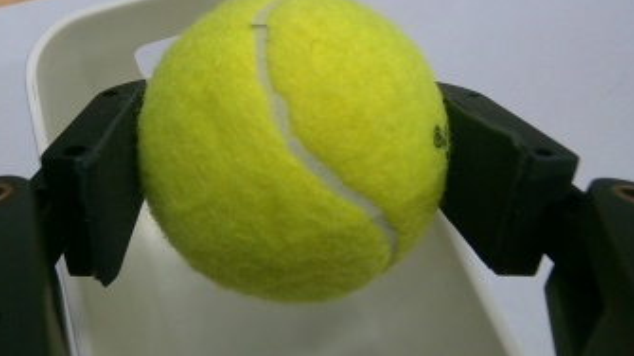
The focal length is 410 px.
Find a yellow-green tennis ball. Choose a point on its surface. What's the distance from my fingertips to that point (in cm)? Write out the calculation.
Where the fingertips would meet: pixel (277, 128), depth ≈ 10.8 cm
Yellow-green tennis ball: pixel (294, 141), depth ≈ 7.2 cm
Ahead = object depth − fingertip depth = 7.2 − 10.8 = -3.6 cm
Right of the fingertips ≈ 0.1 cm
Down from the fingertips ≈ 0.4 cm
Total distance = √(ahead² + right² + down²) = √((-3.6)² + 0.1² + 0.4²) = 3.6 cm
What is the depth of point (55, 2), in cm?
25.1
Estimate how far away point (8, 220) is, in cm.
6.6
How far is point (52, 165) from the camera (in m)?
0.073
